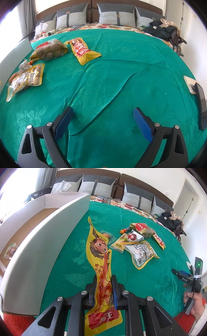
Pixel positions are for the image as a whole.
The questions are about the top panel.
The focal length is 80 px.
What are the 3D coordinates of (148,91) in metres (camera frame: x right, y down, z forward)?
(0.087, 0.012, 0.134)

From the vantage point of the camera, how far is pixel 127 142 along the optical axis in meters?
0.084

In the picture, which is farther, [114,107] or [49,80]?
[49,80]

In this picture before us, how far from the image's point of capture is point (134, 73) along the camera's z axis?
16.3cm

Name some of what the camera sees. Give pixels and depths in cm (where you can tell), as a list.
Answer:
- red-yellow packet (82,51): 18.5 cm
- peanut bag (25,78)
- green bedspread (116,77): 15.6 cm
- box wall (14,56)

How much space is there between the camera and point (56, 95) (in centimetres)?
13.0

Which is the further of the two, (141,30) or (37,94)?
(141,30)

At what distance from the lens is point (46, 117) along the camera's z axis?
0.103 meters

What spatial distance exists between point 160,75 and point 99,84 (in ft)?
0.516

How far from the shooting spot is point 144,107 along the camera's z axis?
0.116m

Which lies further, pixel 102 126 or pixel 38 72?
pixel 38 72

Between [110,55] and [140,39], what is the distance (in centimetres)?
24.9

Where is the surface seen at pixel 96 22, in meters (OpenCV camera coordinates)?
(-0.087, -1.004, 0.978)

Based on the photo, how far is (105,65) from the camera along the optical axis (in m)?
0.179

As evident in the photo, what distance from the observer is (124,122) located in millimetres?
103

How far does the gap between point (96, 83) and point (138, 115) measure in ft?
0.299

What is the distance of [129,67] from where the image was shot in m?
0.175

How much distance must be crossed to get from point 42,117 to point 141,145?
165mm
